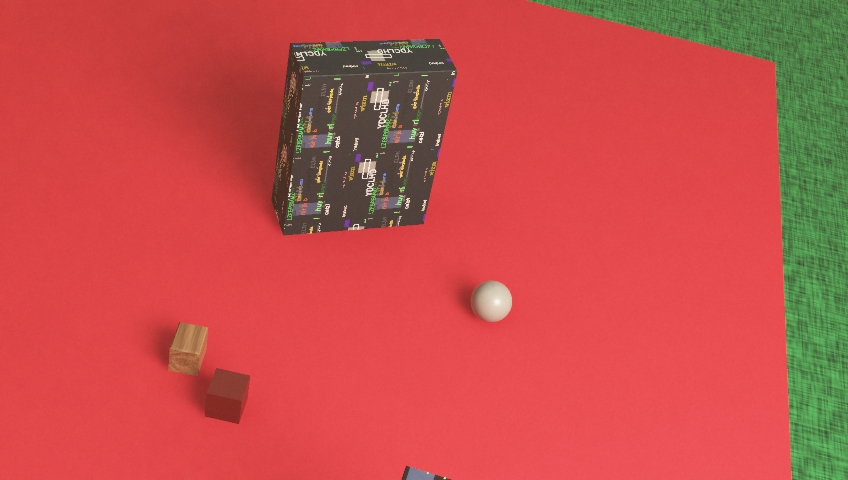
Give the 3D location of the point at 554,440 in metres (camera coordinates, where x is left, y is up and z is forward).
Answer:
(-0.124, -0.191, 1.231)

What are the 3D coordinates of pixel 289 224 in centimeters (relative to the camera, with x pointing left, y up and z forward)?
(14.3, 1.6, 137.5)

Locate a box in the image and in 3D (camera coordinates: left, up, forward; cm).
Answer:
(360, 133), at (6.5, 10.9, 131.9)

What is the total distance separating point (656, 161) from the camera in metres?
1.60

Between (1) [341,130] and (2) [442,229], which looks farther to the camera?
(2) [442,229]

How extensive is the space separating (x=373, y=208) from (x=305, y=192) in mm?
84

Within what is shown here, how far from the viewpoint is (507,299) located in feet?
4.32

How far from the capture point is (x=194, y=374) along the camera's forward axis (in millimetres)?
1213

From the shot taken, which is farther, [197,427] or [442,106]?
[442,106]

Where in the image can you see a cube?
(227, 395)

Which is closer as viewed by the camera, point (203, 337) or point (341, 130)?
point (203, 337)

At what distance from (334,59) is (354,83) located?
0.03m

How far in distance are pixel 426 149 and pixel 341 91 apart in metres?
0.13

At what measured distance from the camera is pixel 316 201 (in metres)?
1.36

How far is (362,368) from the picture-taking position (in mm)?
1259

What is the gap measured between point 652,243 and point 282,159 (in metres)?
0.44

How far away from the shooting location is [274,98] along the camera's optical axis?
1567mm

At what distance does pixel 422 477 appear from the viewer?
935 mm

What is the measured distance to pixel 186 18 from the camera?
5.464 feet
